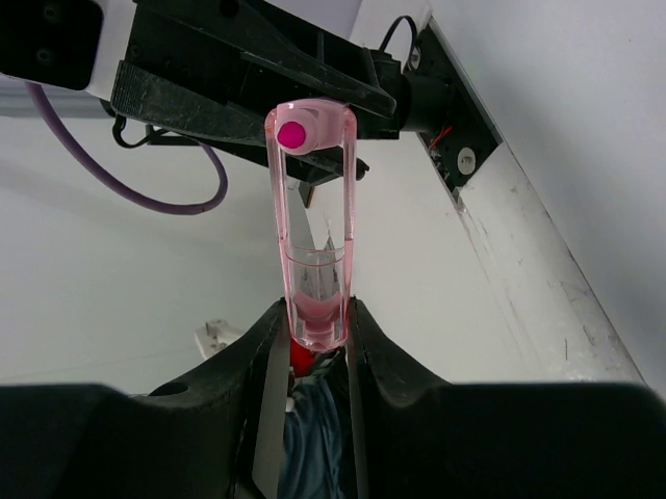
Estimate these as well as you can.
What's the depth to the surface at (146, 329)?
a. 163 centimeters
b. 116 centimeters
b
Order the surface at (429, 255) and the surface at (569, 298) by distance to the camera: which is closest?
a. the surface at (429, 255)
b. the surface at (569, 298)
b
Estimate the distance between the camera and the surface at (185, 24).
a. 9 centimeters
b. 30 centimeters
c. 16 centimeters
d. 5 centimeters
c
